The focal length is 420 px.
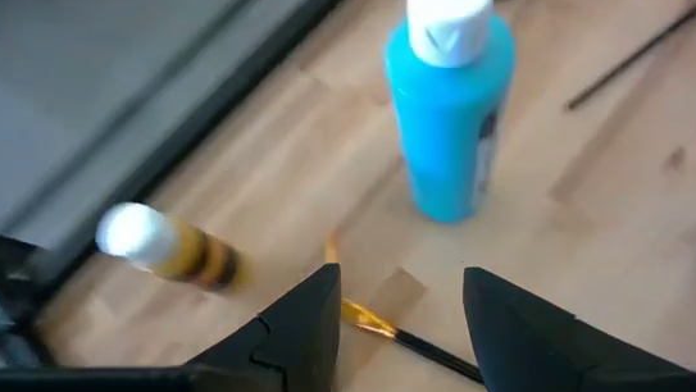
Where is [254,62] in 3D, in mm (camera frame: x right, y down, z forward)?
(-74, -107, 338)

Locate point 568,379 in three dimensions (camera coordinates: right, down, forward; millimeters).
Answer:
(33, 27, 59)

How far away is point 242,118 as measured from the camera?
13.29 inches

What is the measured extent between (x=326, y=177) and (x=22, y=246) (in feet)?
0.800

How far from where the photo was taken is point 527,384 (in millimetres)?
71

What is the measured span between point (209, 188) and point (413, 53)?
0.707 ft

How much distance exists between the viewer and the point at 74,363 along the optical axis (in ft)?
0.950

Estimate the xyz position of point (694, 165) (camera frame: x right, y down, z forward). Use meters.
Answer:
(0.215, -0.019, 0.247)

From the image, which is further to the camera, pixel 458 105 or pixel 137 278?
pixel 137 278

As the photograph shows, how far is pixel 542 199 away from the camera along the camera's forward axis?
10.26 inches

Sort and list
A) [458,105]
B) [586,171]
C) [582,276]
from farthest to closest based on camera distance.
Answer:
[586,171], [582,276], [458,105]

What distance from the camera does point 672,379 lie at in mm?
41

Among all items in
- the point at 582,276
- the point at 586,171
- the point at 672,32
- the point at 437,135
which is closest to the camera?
the point at 437,135

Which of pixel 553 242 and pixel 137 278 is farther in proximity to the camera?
pixel 137 278

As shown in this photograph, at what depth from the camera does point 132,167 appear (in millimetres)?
322

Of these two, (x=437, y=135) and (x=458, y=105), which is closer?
(x=458, y=105)

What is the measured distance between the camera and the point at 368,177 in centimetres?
29.3

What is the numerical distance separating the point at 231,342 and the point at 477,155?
0.500 ft

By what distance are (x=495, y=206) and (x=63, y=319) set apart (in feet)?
1.037

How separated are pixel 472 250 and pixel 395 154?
87 mm

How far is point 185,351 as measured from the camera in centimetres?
27.5

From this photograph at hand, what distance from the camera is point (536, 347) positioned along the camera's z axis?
0.068 metres

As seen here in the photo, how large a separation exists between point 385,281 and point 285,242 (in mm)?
75
